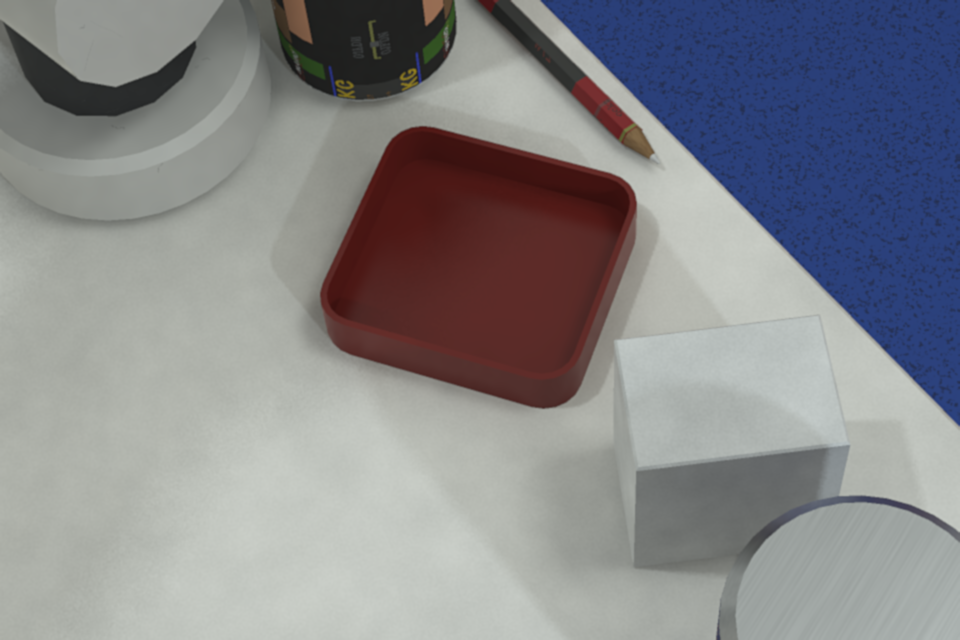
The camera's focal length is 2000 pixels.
**Question:** So how far away from us is the tray at pixel <481, 266> in this picture?
**Answer:** 69.1 cm.

**Question:** quick q: the box at pixel <723, 434> under 40 cm from the cam?
**Answer:** No.

**Question:** the surface at <626, 63> further from lens than the surface at <929, 625>
**Answer:** Yes.

**Question:** What is the distance between the camera and the surface at <201, 440>?
**Answer:** 66.5 cm.

**Question:** Please tell me the depth of the surface at <666, 113> as seen from the camera.
**Answer:** 151.9 cm.

